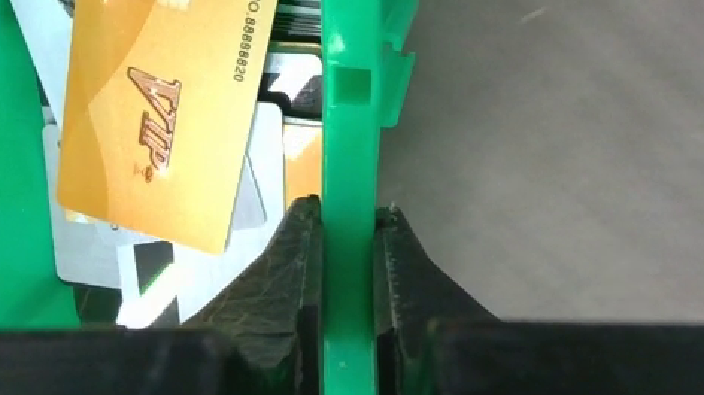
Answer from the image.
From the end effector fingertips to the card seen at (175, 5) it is 71 millimeters.
